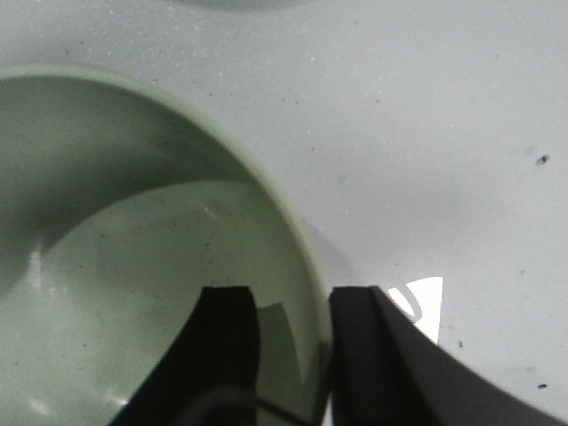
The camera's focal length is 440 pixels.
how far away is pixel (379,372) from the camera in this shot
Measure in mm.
approximately 84 millimeters
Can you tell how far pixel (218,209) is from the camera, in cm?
approximately 15.6 centimeters
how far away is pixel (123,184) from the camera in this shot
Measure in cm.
approximately 15.5 centimeters
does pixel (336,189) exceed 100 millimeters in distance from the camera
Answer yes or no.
yes
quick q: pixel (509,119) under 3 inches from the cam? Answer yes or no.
no
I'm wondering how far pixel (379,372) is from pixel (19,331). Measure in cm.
approximately 13.4 centimeters
